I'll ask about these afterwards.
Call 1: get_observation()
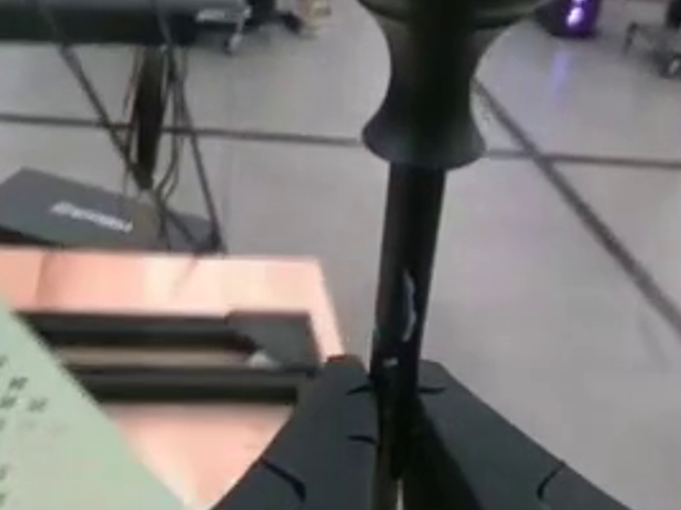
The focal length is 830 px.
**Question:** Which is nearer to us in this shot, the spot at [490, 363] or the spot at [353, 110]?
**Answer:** the spot at [490, 363]

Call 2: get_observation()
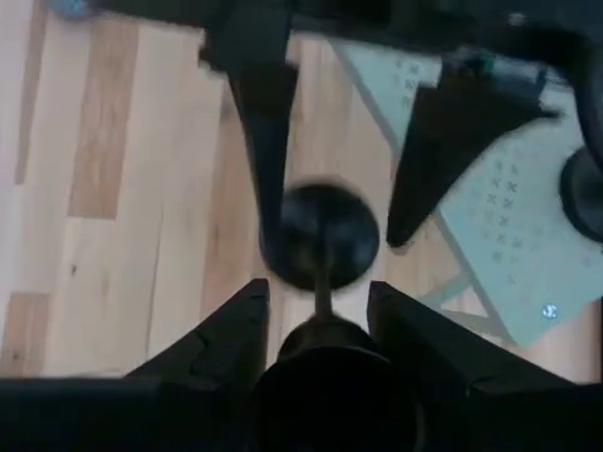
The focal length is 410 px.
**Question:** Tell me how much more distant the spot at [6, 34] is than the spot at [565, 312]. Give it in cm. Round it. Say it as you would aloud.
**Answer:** thirteen centimetres

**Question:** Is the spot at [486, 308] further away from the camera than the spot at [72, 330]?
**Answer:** no

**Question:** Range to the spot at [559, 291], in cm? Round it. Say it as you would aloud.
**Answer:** twenty-six centimetres

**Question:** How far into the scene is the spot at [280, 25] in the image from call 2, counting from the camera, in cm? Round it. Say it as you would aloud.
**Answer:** thirteen centimetres

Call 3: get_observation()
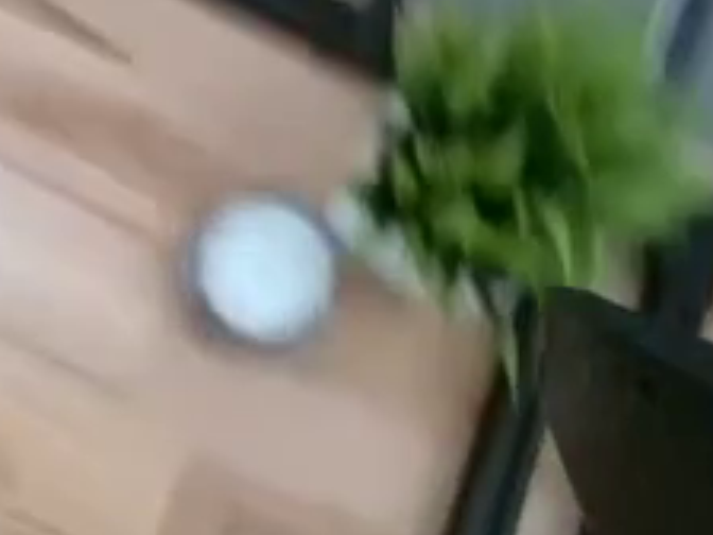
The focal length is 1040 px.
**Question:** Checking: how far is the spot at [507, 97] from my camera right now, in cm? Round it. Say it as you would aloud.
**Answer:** thirty-two centimetres

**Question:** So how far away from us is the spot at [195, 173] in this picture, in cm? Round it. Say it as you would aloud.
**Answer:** forty-three centimetres

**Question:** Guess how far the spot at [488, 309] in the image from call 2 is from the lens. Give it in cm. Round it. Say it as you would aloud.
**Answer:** twenty-six centimetres

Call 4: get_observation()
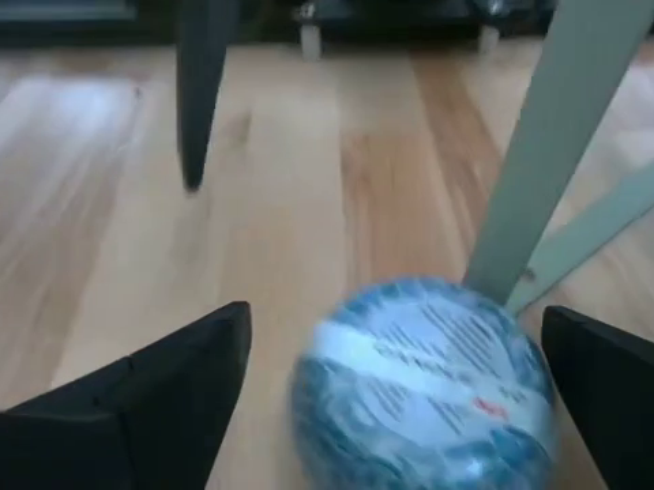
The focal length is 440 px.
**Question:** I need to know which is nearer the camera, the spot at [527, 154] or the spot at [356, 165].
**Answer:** the spot at [527, 154]

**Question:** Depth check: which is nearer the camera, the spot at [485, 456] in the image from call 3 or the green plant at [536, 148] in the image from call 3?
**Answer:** the green plant at [536, 148] in the image from call 3

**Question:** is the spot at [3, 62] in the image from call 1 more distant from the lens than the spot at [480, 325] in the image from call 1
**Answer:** yes

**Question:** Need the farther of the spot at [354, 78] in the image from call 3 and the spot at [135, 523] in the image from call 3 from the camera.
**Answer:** the spot at [354, 78] in the image from call 3

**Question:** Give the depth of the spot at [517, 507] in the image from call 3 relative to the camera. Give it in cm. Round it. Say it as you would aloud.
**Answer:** forty-one centimetres

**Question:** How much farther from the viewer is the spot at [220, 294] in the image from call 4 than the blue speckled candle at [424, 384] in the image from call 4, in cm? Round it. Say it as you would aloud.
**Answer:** seven centimetres

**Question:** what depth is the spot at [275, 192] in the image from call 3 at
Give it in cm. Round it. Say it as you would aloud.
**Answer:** forty-three centimetres

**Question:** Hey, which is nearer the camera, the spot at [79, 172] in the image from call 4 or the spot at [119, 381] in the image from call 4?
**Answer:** the spot at [119, 381] in the image from call 4

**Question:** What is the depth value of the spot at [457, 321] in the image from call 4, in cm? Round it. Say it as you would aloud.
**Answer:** nine centimetres

